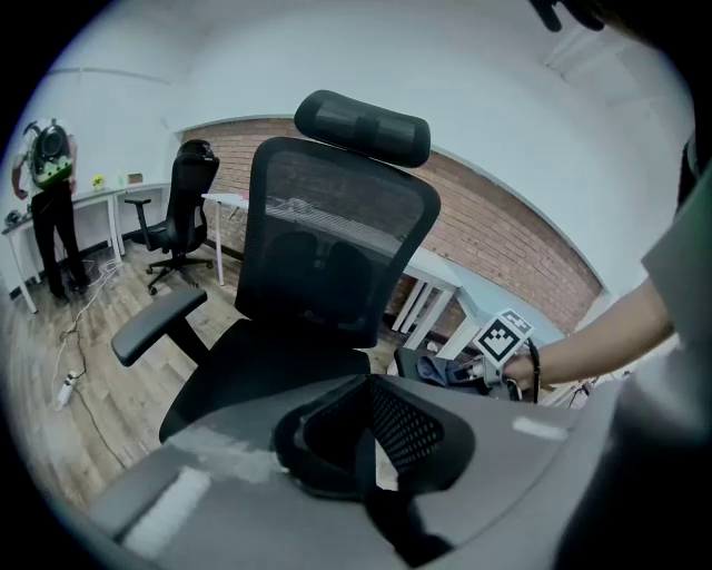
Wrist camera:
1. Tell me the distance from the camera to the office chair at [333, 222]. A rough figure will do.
399 millimeters
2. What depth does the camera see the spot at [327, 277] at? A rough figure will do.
441 millimeters
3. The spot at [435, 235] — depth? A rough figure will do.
1136 millimeters
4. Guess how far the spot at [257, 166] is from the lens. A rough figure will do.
333 millimeters
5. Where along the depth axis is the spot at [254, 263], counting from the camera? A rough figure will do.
405 millimeters
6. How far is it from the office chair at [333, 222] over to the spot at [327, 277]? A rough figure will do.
145 millimeters
